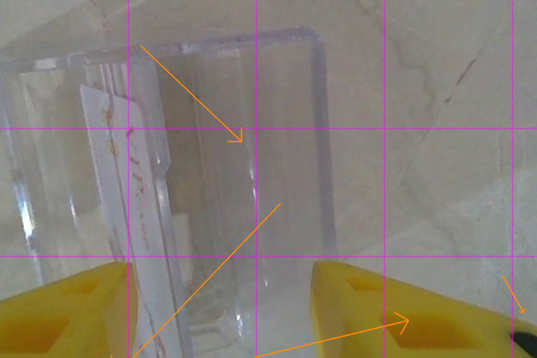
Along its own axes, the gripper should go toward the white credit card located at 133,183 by 0.021 meters left and 0.009 meters up.
